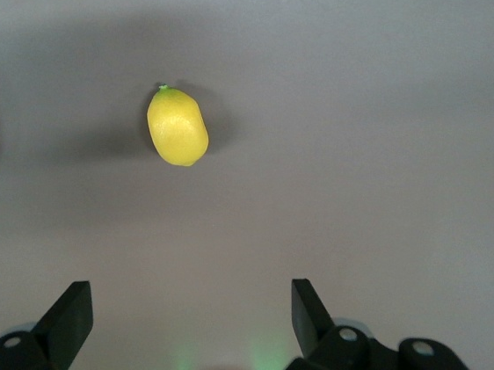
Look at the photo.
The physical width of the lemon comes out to 2.2 inches.
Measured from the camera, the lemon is 13.7 inches away.
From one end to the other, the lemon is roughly 3.6 inches.
